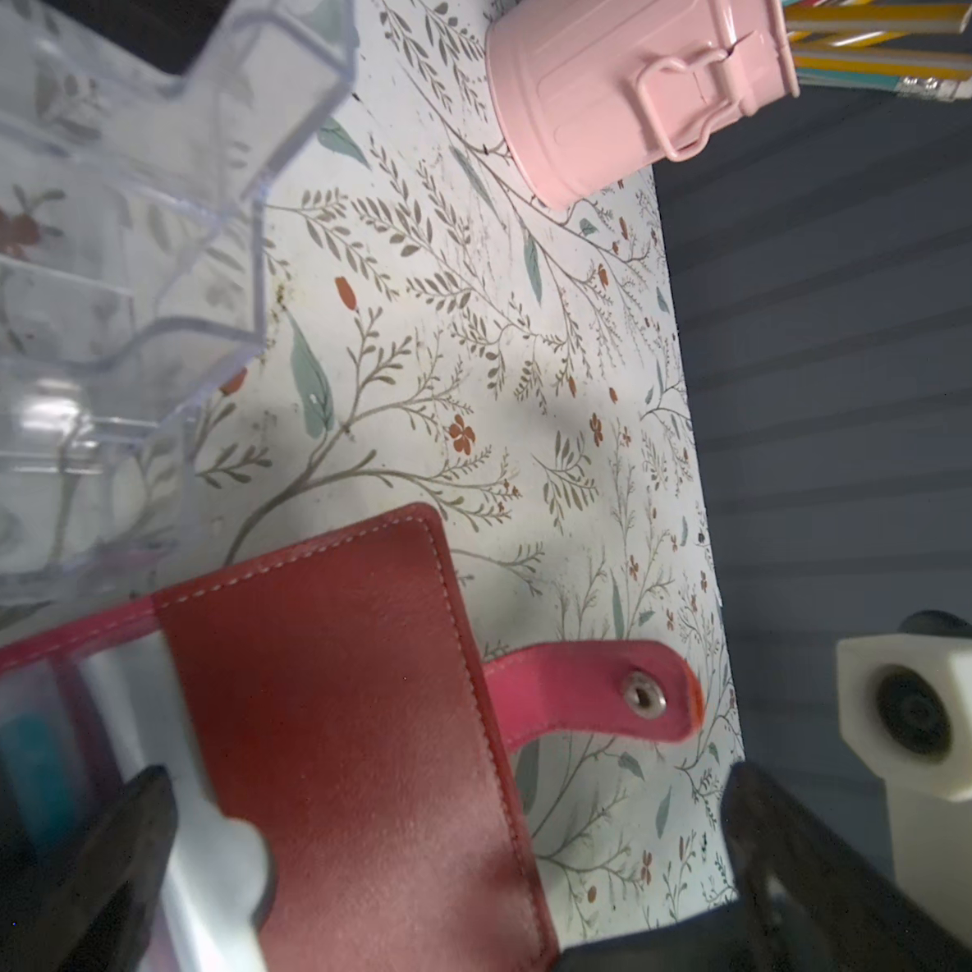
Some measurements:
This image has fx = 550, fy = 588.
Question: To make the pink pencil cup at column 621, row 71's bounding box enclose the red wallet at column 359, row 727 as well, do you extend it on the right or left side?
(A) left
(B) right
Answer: A

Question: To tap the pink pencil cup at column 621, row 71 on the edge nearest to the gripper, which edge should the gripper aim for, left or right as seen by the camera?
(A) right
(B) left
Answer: B

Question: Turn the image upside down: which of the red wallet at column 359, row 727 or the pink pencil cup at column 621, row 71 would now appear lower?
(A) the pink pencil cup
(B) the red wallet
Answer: A

